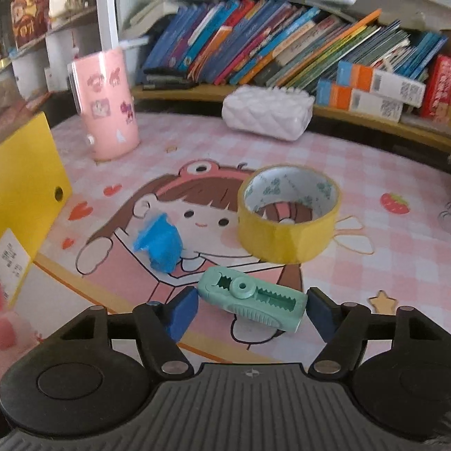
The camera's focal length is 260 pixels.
[INFO] object width the green clip seen at [253, 298]: 0.9 inches
[INFO] max dimension of the green clip seen at [253, 298]: 2.3 inches
[INFO] the green clip seen at [253, 298] depth: 5.2 inches
